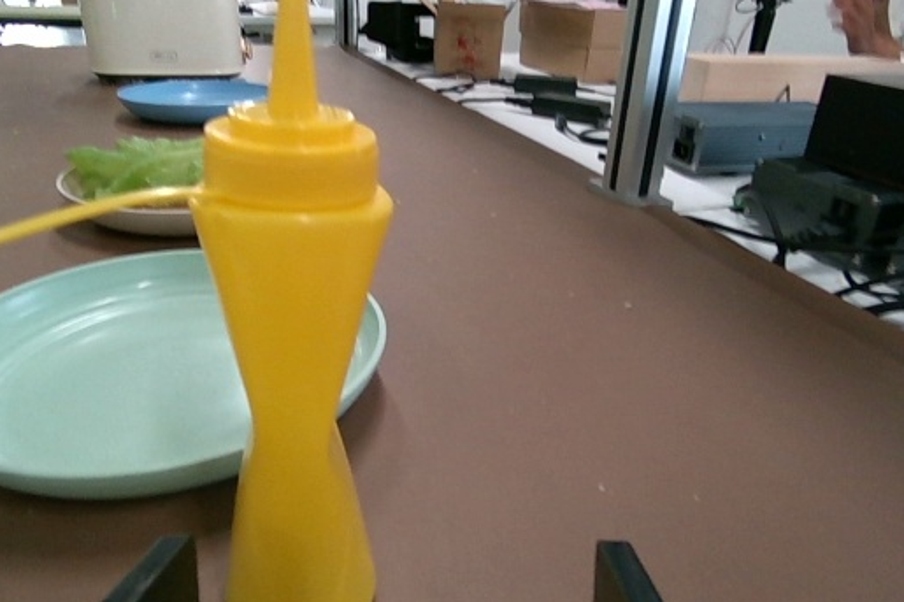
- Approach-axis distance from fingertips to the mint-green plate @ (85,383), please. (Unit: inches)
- approximately 6 inches
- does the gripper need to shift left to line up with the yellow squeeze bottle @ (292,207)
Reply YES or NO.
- YES
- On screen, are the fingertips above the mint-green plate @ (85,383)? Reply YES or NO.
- NO
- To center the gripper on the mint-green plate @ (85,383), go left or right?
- left
